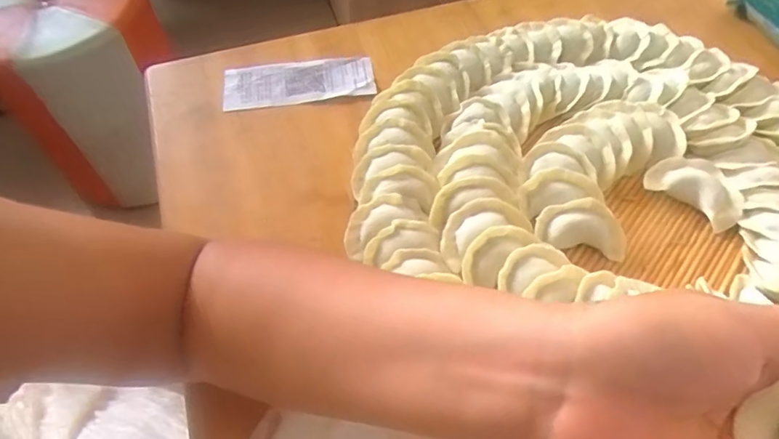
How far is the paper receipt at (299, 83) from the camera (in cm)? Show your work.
Opposite edges: (223, 90), (374, 73)
True size ≈ 14.2 cm
Size in pixels = √((374 − 223)² + (90 − 73)²) = 152 px
Focal length ≈ 520 px
Distance = focal length × true size ÷ size in pixels = 520 × 14.2 ÷ 152 = 48.6 cm
